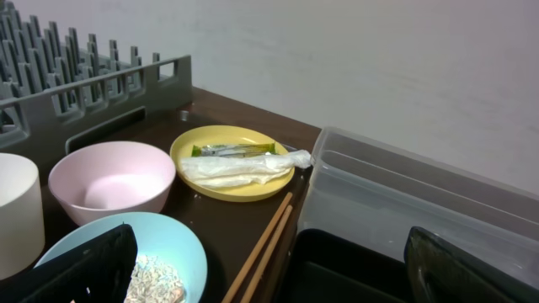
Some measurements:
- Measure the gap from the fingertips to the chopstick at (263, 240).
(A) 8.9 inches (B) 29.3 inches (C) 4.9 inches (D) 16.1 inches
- (A)
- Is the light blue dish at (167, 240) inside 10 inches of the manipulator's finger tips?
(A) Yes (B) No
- (A)
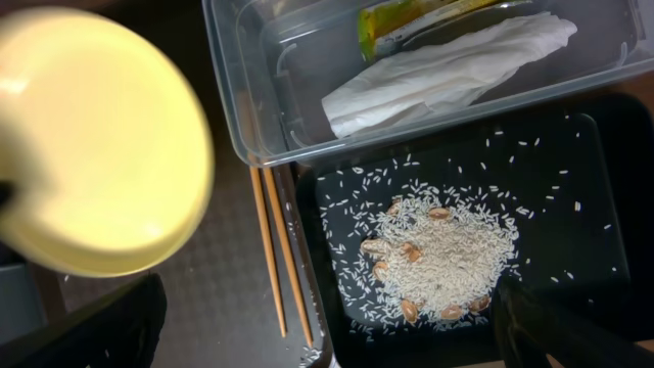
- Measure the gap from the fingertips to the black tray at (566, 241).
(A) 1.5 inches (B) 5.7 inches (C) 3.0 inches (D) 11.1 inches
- (D)
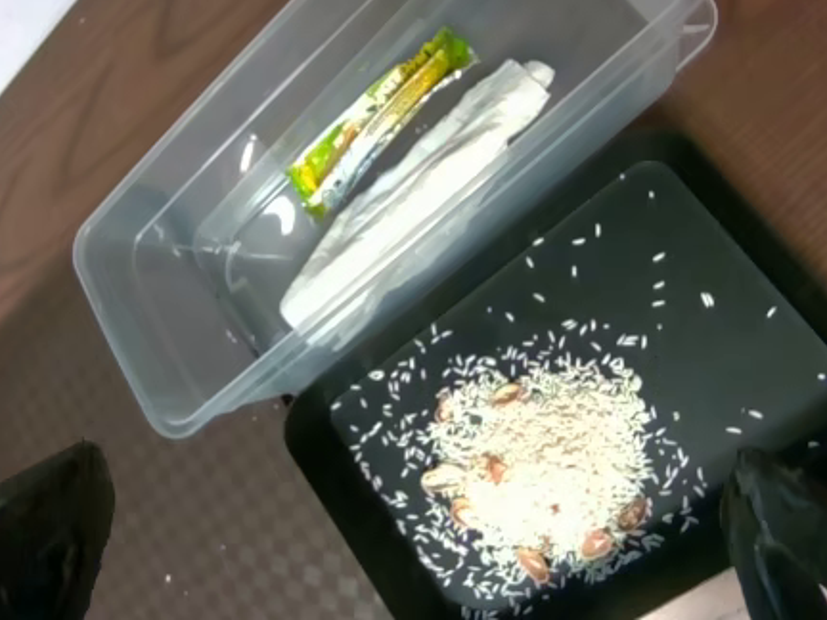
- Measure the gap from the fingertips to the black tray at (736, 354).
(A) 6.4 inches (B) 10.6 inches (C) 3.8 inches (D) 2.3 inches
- (B)
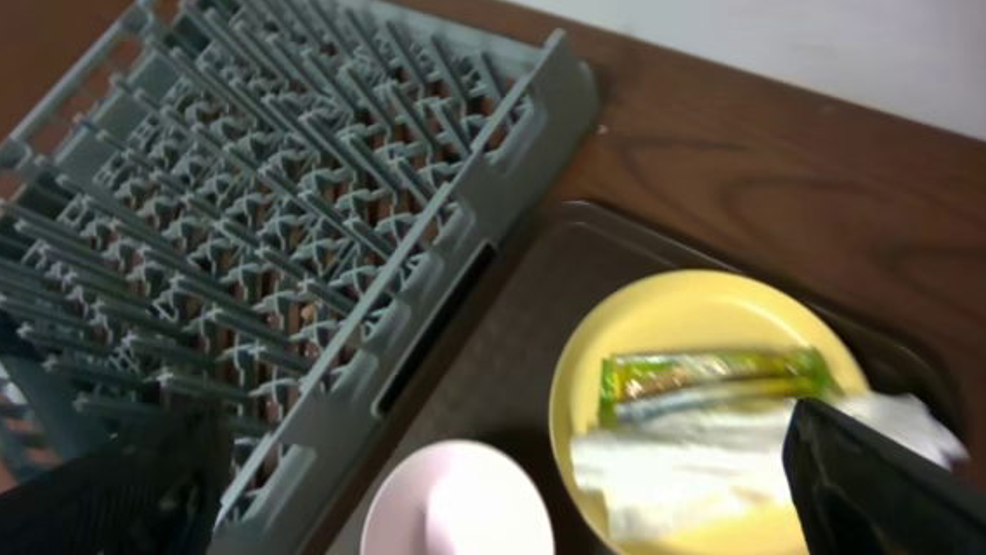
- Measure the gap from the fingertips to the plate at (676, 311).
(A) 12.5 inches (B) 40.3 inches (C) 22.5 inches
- (A)
